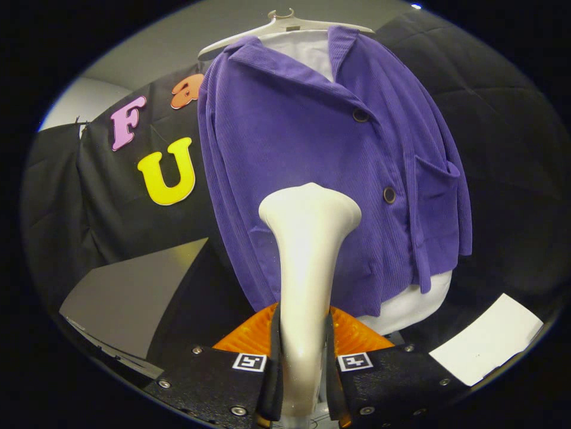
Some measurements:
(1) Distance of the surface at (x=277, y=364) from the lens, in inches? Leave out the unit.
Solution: 2.4
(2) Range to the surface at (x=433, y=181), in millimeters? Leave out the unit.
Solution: 196
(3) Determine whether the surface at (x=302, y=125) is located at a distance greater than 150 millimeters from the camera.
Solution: Yes.
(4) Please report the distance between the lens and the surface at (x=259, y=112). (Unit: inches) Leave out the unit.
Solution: 8.8
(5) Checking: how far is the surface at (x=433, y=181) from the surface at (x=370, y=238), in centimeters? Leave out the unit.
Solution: 12.4
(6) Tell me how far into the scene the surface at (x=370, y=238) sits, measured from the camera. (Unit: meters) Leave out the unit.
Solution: 0.218
